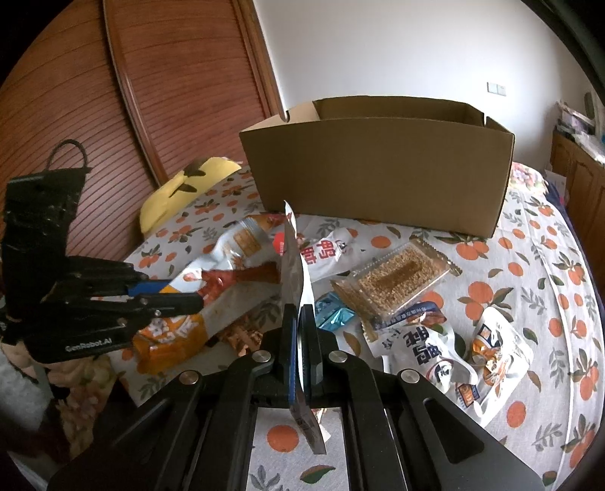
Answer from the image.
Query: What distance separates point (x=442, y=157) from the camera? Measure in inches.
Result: ~6.8 inches
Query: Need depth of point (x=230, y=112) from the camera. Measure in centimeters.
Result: ~90.0 centimeters
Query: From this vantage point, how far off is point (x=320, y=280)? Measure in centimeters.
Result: ~21.6 centimeters
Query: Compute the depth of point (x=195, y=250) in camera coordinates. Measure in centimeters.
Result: ~30.0 centimeters
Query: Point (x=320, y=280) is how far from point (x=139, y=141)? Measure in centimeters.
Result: ~77.9 centimeters
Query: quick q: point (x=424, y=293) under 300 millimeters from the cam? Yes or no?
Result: yes
